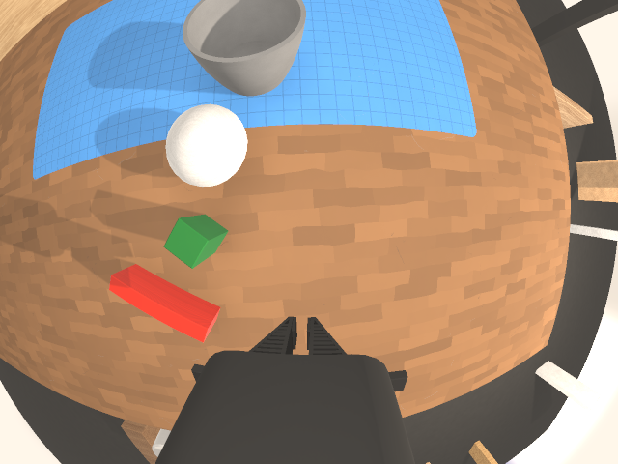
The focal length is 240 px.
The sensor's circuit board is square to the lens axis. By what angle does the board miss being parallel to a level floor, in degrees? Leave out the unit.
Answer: 8
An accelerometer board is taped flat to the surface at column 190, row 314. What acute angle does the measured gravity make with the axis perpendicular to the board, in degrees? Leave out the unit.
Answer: 89
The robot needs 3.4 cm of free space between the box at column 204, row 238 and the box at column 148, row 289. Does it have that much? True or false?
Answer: True.
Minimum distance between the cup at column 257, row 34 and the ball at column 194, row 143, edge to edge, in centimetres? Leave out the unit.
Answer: 2.1
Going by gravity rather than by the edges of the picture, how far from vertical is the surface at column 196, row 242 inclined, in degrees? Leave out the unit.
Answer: 90
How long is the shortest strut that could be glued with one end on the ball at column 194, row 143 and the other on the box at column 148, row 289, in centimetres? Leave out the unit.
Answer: 11.0
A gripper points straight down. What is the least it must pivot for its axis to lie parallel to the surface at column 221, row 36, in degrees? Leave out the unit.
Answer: 10
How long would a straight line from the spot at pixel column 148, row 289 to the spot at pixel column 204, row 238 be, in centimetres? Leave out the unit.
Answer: 9.7
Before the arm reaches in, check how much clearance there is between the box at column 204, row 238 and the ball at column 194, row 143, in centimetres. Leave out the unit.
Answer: 2.6
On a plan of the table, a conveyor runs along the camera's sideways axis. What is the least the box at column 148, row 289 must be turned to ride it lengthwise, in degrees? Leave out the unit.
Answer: 24
